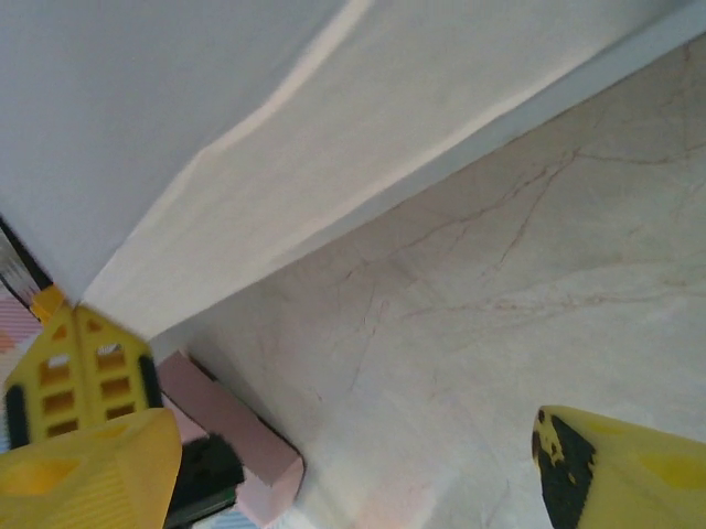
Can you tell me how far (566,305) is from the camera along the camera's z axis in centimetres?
11.1

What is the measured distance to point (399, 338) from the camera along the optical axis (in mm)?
164

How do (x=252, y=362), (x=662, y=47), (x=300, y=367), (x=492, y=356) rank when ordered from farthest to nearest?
1. (x=252, y=362)
2. (x=300, y=367)
3. (x=492, y=356)
4. (x=662, y=47)

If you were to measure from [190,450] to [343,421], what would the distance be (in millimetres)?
85

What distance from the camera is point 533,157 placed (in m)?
0.095

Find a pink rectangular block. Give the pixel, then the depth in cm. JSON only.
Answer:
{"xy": [237, 435], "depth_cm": 32.3}

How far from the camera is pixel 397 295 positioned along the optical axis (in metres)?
0.151

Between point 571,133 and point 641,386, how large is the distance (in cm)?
7.0

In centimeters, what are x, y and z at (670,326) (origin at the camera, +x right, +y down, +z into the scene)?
(7.3, 1.4, 9.7)

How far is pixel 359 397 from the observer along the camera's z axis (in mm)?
213

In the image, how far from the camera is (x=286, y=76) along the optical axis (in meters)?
0.115

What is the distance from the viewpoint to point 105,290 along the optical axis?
168mm

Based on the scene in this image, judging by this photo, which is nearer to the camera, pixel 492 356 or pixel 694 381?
pixel 694 381

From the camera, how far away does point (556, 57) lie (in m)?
0.081

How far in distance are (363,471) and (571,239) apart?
217 millimetres

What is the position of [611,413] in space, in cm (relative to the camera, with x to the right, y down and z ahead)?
(7.5, 4.2, 12.2)

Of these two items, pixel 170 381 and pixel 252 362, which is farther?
pixel 170 381

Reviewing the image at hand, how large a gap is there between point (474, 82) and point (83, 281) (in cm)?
15.9
